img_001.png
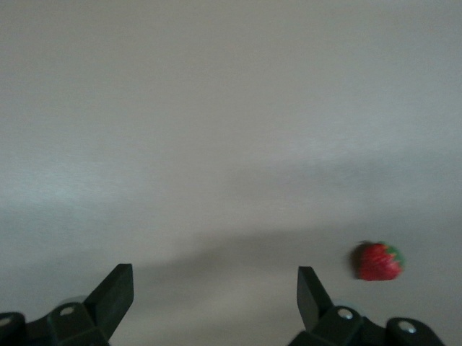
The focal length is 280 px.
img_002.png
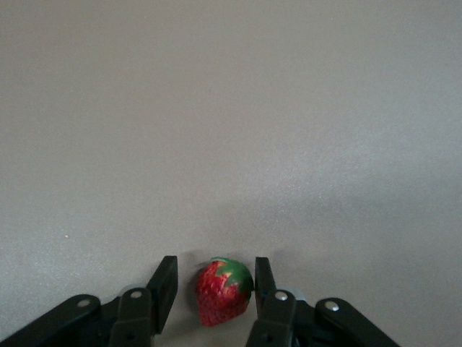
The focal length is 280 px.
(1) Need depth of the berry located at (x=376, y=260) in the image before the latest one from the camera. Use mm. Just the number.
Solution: 238
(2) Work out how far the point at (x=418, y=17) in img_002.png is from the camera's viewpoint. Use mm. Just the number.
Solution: 230
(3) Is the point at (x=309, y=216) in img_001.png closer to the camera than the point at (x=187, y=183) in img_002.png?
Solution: No
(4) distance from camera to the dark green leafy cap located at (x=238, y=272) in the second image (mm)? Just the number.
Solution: 149
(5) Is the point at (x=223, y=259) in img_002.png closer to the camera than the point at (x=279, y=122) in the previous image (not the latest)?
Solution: Yes
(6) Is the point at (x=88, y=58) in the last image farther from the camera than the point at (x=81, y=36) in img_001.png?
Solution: No
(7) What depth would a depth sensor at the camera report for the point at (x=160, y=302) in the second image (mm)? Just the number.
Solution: 125
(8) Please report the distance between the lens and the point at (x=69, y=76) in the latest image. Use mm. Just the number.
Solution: 189
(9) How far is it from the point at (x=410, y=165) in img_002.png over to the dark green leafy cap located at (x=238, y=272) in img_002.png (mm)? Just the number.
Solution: 145
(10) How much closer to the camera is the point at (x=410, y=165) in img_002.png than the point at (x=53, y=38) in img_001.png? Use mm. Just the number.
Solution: 45
